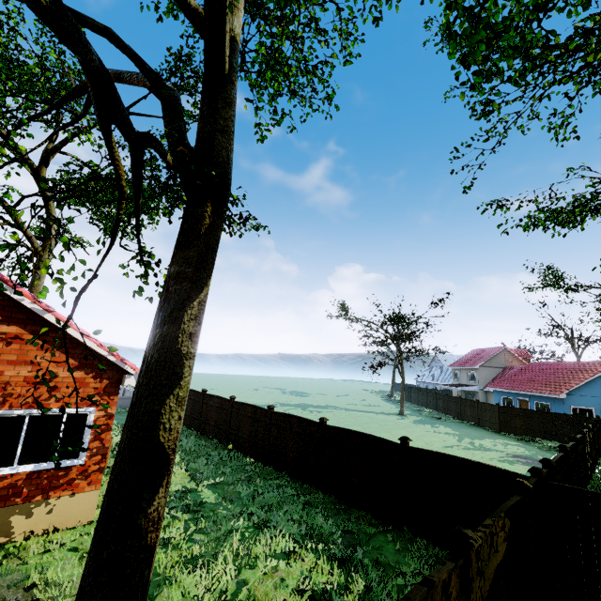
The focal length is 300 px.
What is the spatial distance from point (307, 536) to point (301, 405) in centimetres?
2796

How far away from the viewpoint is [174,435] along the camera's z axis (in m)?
4.59

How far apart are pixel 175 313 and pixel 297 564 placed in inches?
236

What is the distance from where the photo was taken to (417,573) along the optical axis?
6902mm

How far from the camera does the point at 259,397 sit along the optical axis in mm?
41406

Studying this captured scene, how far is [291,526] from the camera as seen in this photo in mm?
8391

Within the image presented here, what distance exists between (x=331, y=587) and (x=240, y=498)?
4.79m

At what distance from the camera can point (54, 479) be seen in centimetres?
749

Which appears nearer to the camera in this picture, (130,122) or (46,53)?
(130,122)

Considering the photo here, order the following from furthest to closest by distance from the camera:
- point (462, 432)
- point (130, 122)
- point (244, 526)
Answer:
point (462, 432) > point (244, 526) > point (130, 122)

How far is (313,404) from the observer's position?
37812 millimetres

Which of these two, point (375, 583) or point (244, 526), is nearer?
point (375, 583)

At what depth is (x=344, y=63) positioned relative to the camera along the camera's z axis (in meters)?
12.9

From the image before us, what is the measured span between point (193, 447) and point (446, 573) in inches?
532

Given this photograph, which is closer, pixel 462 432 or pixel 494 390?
pixel 462 432

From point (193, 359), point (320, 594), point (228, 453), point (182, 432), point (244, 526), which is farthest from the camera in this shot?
point (182, 432)

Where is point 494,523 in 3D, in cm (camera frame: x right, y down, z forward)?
(288, 331, 446)

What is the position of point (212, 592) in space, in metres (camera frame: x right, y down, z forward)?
(-1.70, 5.66, 5.83)

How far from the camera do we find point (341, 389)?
235 ft

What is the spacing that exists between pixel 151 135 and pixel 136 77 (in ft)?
19.0

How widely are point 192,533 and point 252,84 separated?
1454cm

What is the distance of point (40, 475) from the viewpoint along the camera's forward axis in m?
7.32

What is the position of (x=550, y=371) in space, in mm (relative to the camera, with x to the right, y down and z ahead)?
(25804, 7310, 30984)
